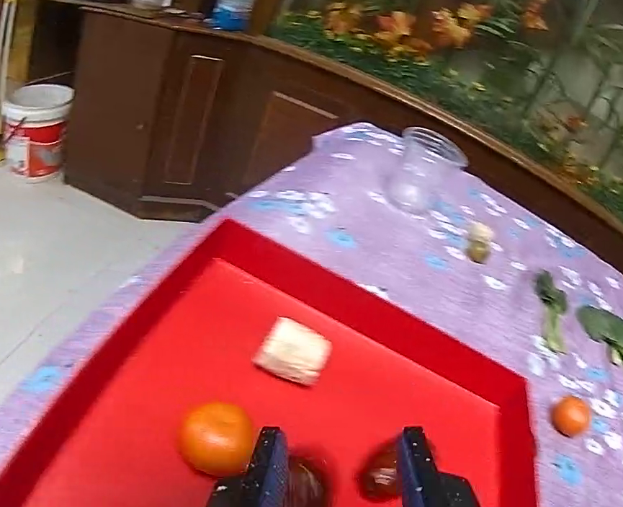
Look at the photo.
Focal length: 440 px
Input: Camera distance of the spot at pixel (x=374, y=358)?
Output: 27.5 cm
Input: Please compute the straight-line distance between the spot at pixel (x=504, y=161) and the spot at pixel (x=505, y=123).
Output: 13.8 cm
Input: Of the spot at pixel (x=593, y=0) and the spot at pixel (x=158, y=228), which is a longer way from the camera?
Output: the spot at pixel (x=158, y=228)
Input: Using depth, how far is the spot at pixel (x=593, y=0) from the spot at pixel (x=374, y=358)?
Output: 136.5 cm
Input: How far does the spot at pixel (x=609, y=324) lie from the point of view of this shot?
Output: 46.0 cm
